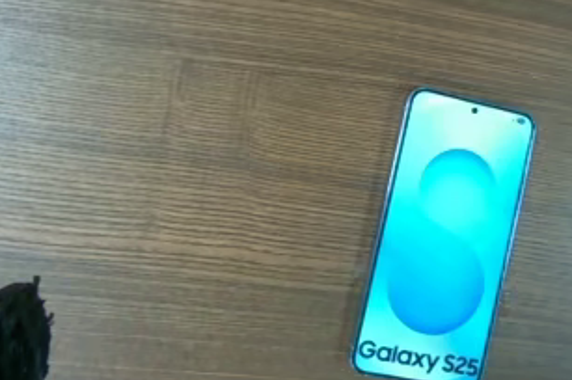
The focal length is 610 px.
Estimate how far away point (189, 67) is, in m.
0.295
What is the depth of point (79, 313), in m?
0.283
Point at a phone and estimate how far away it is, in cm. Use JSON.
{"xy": [464, 144], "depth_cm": 31.1}
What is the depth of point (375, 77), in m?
0.312
